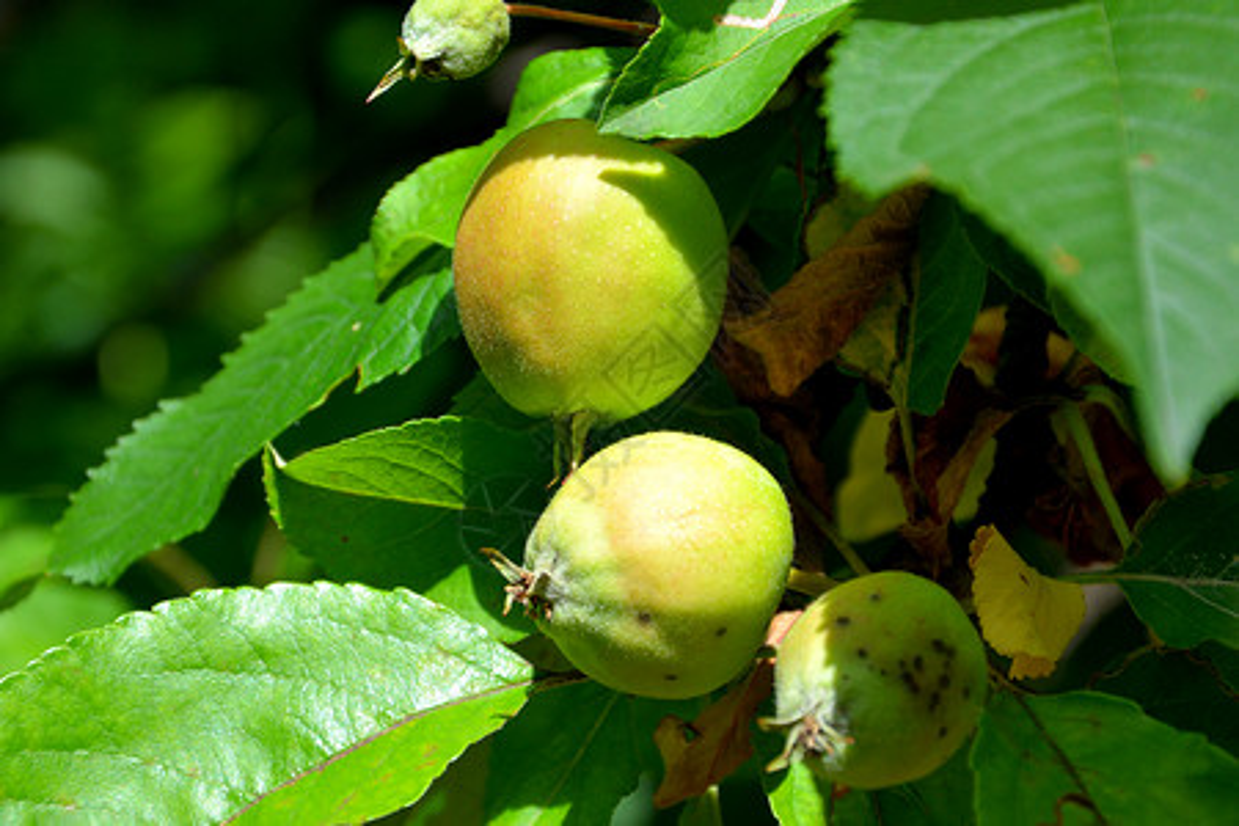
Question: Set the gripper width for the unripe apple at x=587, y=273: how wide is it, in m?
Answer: approximately 0.039 m

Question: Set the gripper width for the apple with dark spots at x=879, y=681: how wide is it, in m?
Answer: approximately 0.033 m

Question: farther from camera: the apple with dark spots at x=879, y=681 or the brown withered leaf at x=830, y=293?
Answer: the brown withered leaf

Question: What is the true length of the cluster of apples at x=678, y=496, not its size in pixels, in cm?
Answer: approximately 10.2 cm

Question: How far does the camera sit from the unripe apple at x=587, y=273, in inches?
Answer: approximately 12.8 in

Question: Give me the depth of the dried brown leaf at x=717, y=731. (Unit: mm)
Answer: approximately 338 mm

